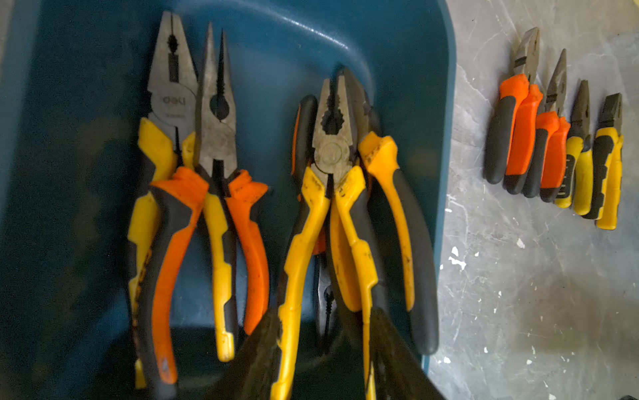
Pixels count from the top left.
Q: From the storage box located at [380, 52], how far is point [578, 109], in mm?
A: 310 millimeters
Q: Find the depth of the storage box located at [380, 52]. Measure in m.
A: 0.153 meters
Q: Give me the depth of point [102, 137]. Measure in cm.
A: 9.1 centimeters
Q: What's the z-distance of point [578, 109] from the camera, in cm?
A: 28.0 centimeters
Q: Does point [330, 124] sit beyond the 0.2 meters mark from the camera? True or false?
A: false
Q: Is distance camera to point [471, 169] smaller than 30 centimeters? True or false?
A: true
